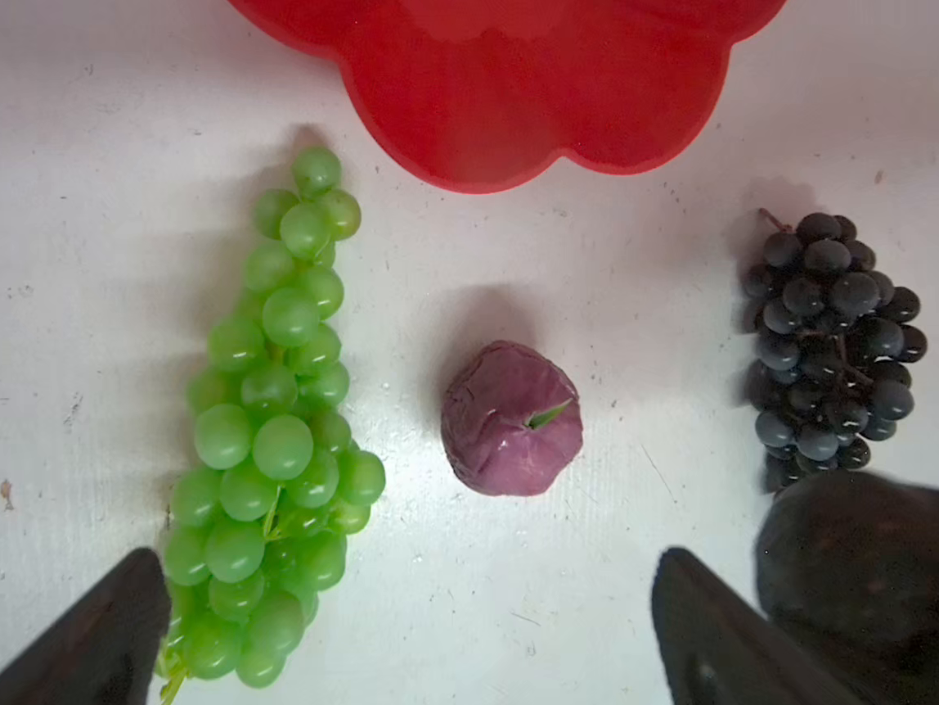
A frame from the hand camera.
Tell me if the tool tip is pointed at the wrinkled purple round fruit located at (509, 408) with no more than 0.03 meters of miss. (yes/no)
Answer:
no
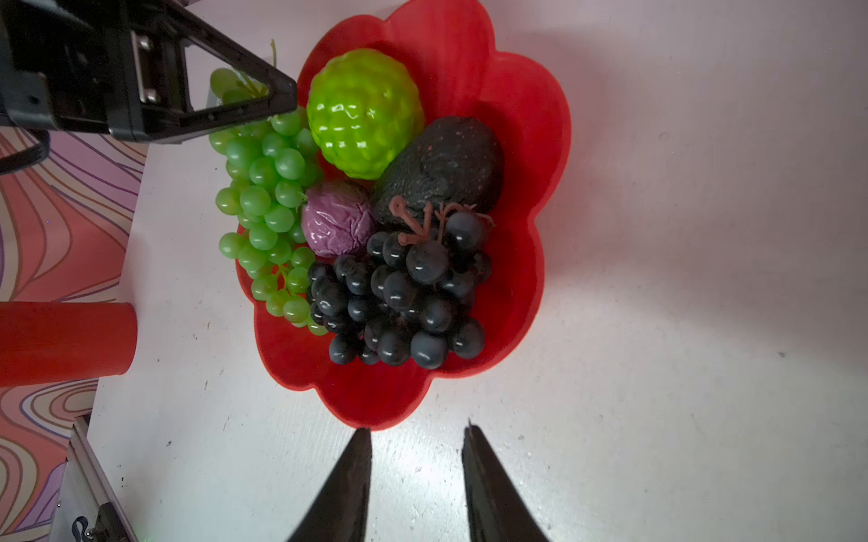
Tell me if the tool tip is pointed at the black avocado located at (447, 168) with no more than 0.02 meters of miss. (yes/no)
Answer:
no
